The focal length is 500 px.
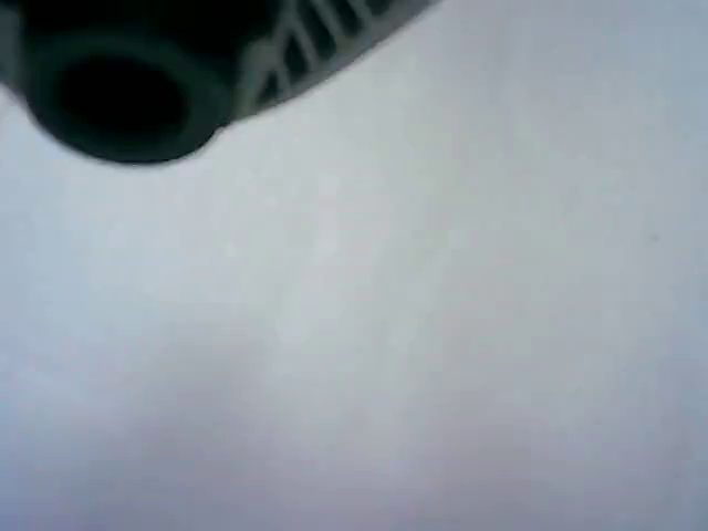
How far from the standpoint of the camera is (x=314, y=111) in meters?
0.172

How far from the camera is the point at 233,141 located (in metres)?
0.177

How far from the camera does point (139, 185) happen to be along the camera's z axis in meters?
0.183

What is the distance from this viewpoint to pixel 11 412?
0.221 meters

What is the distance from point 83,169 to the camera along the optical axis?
182 mm

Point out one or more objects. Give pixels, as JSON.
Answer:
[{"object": "sleeve", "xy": [120, 102]}]
